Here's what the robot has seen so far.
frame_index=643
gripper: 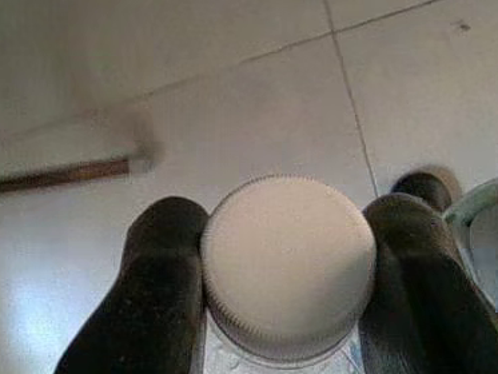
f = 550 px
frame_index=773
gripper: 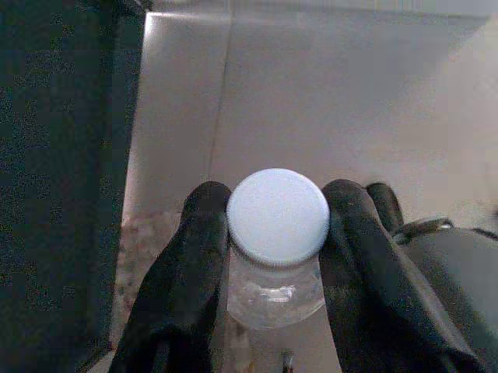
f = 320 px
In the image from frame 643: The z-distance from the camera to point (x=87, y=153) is 70.1cm.
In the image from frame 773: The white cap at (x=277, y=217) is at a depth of 8.5cm.
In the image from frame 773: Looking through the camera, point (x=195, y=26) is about 67.3cm away.
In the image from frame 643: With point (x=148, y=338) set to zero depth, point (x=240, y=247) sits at 2.1cm.
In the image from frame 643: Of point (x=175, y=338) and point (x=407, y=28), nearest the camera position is point (x=175, y=338).
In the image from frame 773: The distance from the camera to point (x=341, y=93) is 61.6cm.
